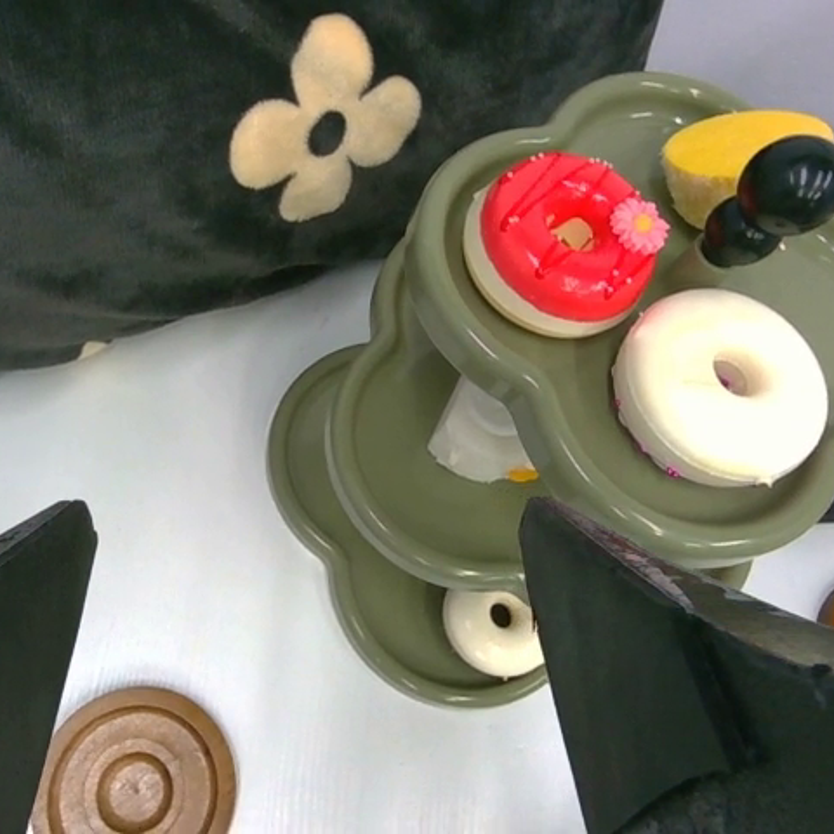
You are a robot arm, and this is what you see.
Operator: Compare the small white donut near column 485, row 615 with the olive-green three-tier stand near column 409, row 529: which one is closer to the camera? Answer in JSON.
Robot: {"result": "olive-green three-tier stand"}
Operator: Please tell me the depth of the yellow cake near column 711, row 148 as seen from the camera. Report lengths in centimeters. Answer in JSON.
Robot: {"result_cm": 27.8}
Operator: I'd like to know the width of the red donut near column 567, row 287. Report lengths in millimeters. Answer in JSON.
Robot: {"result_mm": 63}
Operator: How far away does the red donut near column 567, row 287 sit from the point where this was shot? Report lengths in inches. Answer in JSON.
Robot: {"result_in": 9.7}
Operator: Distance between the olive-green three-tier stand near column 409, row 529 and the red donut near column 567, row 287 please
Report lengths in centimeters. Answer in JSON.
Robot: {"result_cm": 14.0}
